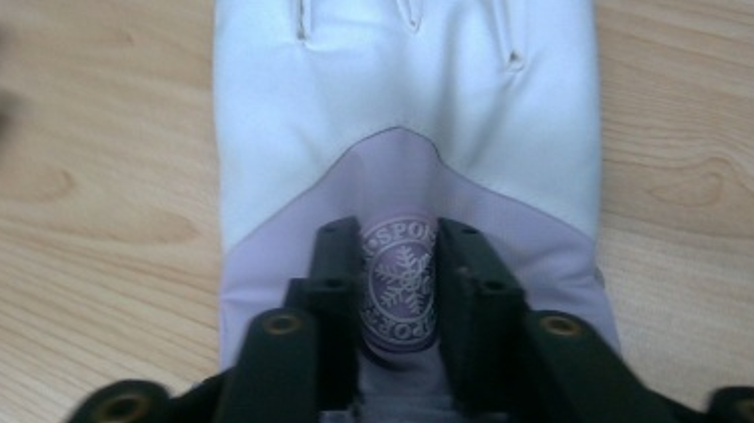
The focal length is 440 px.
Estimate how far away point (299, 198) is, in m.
0.100
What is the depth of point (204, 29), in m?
0.172
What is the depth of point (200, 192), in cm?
14.4
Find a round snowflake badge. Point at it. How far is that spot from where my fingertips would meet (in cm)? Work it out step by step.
Where the fingertips would meet: at (386, 262), depth ≈ 11.2 cm
Round snowflake badge: at (398, 315), depth ≈ 8.9 cm
Ahead = object depth - fingertip depth = 8.9 - 11.2 = -2.3 cm
Right of the fingertips ≈ 0.1 cm
Down from the fingertips ≈ 0.9 cm
Distance = √(ahead² + right² + down²) = √((-2.3)² + 0.1² + 0.9²) = 2.5 cm
